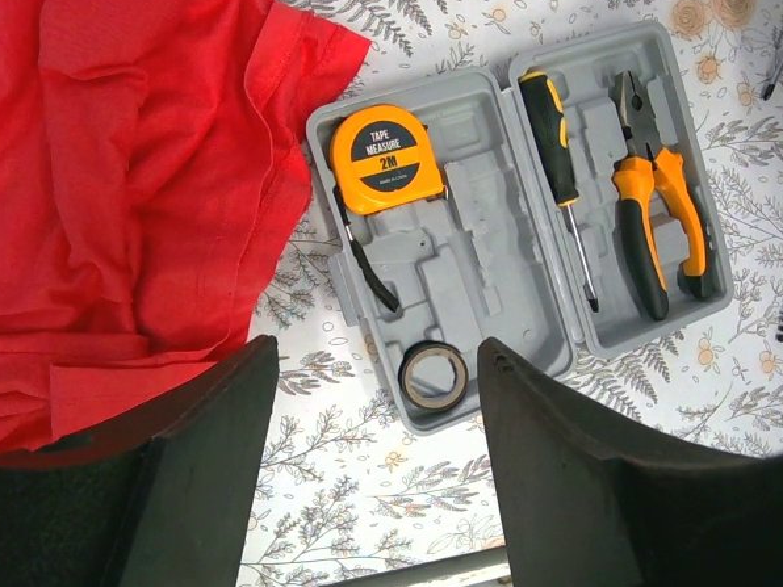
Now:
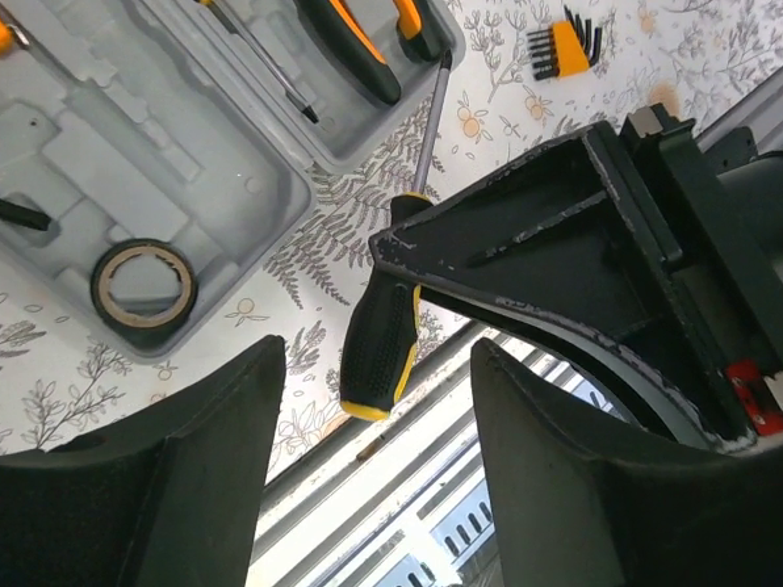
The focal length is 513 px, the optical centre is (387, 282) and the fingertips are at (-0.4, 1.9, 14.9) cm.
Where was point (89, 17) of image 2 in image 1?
[483, 190]
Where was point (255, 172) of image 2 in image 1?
[534, 327]
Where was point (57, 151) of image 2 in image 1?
[429, 267]
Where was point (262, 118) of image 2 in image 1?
[563, 295]
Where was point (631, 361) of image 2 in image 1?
out of view
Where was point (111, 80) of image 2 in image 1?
[480, 235]
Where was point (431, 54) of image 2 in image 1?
[701, 294]
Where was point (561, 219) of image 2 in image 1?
out of view
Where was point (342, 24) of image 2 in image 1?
[645, 249]
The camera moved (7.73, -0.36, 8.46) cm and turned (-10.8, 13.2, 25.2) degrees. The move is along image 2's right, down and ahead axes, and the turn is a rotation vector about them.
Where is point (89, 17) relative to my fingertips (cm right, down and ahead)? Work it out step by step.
Match in image 1: (483, 190)
Lens distortion: small
Without the rotation = (483, 190) rotated by (10.8, -13.2, -25.2) degrees = (297, 81)
Disparity in x = 297 - 89 = 208 px
Pixels from centre = 297 - 387 = -90 px
Depth = (focal length * move right - pixels from centre * move ahead) / disparity = (513 * 7.73 - (-90) * 8.46) / 208 = (3965.49 - (-761.4)) / 208 = 4726.89 / 208 = 22.7 cm
Right of the camera ~ -13.4 cm
Down from the camera ~ -11.9 cm
From the fingertips = (right, down, depth) - fingertips = (-13.4, -11.9, 22.7) - (-0.4, 1.9, 14.9) = (-13.0, -13.8, 7.8) cm
Between the fingers? no
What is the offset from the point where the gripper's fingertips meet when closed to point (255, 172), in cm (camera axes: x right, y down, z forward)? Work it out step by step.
Match in image 1: (534, 327)
Lens distortion: small
Without the rotation = (534, 327) rotated by (10.8, -13.2, -25.2) degrees = (400, 193)
Disparity in x = 400 - 255 = 145 px
Pixels from centre = 400 - 387 = 13 px
Depth = (focal length * move right - pixels from centre * move ahead) / disparity = (513 * 7.73 - 13 * 8.46) / 145 = (3965.49 - 109.98) / 145 = 3855.51 / 145 = 26.6 cm
Right of the camera = (x - centre x) * depth / focal length = (255 - 387) * 26.6 / 513 = -6.8 cm
Down from the camera = (y - centre y) * depth / focal length = (172 - 282) * 26.6 / 513 = -5.7 cm
From the fingertips = (right, down, depth) - fingertips = (-6.8, -5.7, 26.6) - (-0.4, 1.9, 14.9) = (-6.4, -7.6, 11.7) cm
Between the fingers? no
